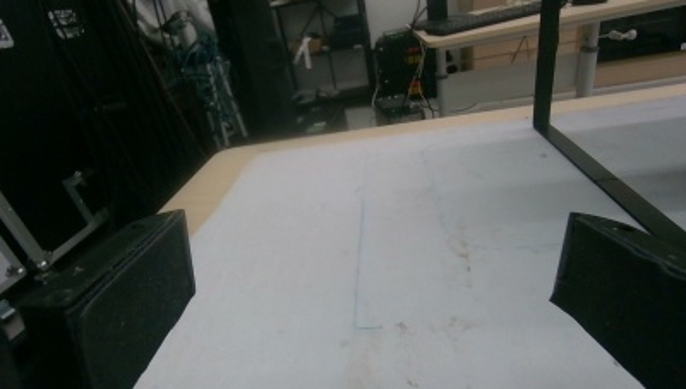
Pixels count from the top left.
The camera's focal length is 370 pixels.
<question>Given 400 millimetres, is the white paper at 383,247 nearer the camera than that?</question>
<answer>yep</answer>
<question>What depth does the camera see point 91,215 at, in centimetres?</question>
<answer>about 117.1 centimetres</answer>
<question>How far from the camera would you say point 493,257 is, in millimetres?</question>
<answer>about 207 millimetres</answer>
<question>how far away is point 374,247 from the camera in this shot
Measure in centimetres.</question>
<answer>about 23.3 centimetres</answer>
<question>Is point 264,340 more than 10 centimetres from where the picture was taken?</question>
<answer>yep</answer>
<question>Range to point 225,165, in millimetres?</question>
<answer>about 413 millimetres</answer>
